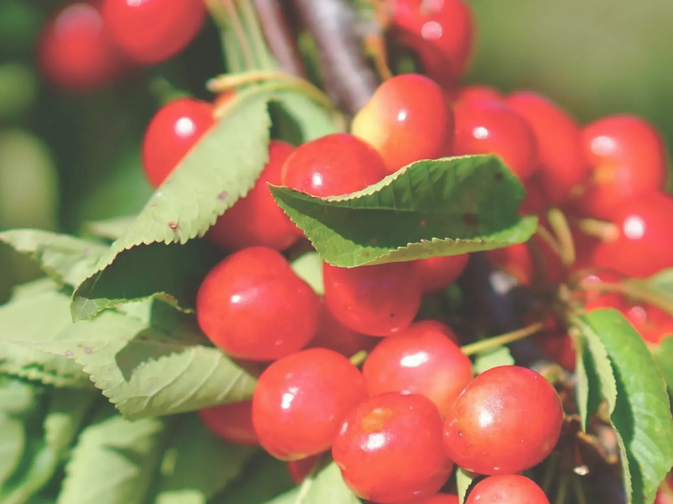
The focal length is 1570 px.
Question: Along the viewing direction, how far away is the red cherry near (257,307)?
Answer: Approx. 27.2 centimetres.

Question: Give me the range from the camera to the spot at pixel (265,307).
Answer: Approx. 27.2 centimetres.

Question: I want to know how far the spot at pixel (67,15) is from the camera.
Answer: Approx. 35.3 centimetres.

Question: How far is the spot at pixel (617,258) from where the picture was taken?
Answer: Approx. 32.7 centimetres.

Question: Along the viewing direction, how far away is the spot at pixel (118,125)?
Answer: Approx. 37.2 centimetres.

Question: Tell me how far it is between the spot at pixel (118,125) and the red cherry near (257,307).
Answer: Approx. 12.3 centimetres.

